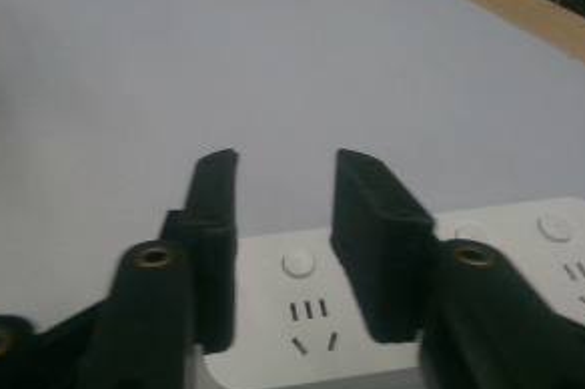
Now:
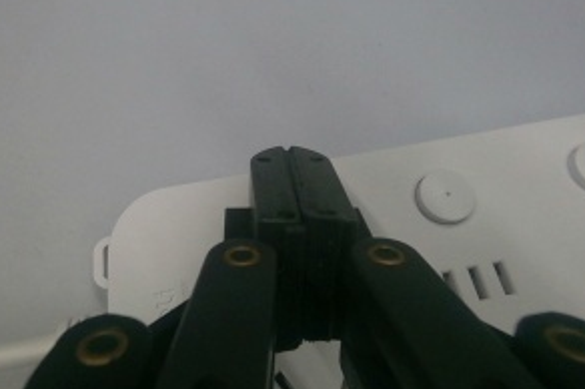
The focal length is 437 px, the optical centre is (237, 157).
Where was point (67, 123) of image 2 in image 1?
[154, 202]
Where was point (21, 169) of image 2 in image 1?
[124, 229]
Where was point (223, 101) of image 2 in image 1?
[255, 193]
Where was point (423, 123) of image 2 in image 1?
hidden
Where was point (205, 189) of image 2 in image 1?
[252, 239]
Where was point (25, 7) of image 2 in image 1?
[124, 126]
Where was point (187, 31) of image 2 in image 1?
[231, 148]
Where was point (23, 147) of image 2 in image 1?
[125, 215]
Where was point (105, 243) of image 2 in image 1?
hidden
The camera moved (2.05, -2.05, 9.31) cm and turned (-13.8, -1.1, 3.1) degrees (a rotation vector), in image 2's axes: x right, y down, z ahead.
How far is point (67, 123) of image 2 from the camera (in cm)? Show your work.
Same point in image 1: (154, 202)
Lens distortion: small
Corrected for the turn = (154, 202) rotated by (13.8, 1.1, -3.1) degrees = (162, 100)
Shift in x = 162 - 67 = 95 px
Pixels from centre = 162 - 237 = -75 px
Depth = (focal length * move right - pixels from centre * move ahead) / shift = (437 * 2.05 - (-75) * 9.31) / 95 = (895.85 - (-698.25)) / 95 = 1594.1 / 95 = 16.8 cm
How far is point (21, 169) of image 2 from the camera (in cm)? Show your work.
Same point in image 1: (124, 229)
Lens distortion: small
Corrected for the turn = (124, 229) rotated by (13.8, 1.1, -3.1) degrees = (135, 129)
Shift in x = 135 - 21 = 114 px
Pixels from centre = 135 - 237 = -102 px
Depth = (focal length * move right - pixels from centre * move ahead) / shift = (437 * 2.05 - (-102) * 9.31) / 114 = (895.85 - (-949.62)) / 114 = 1845.47 / 114 = 16.2 cm
